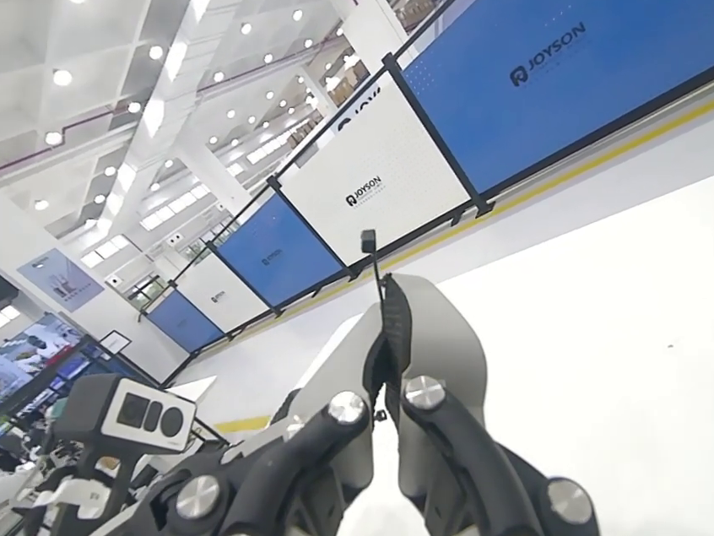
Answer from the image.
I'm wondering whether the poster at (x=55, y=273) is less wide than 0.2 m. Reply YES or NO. NO
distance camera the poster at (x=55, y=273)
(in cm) 457.9
